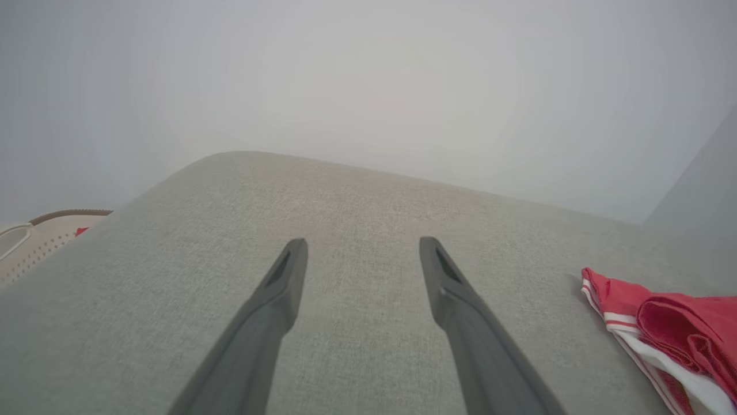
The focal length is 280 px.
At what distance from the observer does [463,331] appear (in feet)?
0.224

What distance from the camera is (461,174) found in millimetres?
665

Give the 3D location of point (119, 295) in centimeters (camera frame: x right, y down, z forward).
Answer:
(-19.5, 7.7, 21.4)

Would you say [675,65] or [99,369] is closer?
[99,369]

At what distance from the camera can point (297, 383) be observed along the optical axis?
0.591 ft

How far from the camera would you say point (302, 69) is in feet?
1.921

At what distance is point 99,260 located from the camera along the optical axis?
245mm

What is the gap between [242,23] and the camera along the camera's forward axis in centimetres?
55.1

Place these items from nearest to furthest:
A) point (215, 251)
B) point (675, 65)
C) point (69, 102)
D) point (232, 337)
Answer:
point (232, 337)
point (215, 251)
point (675, 65)
point (69, 102)

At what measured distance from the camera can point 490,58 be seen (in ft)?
1.765

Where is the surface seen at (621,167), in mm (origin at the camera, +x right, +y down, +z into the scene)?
(566, -70, 615)

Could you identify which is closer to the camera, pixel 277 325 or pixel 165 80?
pixel 277 325

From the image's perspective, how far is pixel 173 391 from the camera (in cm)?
16.6

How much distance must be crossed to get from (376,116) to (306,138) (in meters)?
0.171

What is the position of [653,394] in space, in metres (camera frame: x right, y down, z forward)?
(0.215, 0.148, 0.197)

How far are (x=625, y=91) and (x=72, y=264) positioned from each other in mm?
871

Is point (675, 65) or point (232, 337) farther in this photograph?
point (675, 65)

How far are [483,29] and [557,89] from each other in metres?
0.194

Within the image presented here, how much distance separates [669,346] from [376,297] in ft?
0.707

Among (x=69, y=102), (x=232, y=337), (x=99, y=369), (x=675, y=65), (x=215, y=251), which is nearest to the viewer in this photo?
(x=232, y=337)

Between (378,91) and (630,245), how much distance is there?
49.2cm

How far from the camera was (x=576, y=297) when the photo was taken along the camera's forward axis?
0.265 m

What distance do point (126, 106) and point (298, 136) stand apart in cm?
41.9
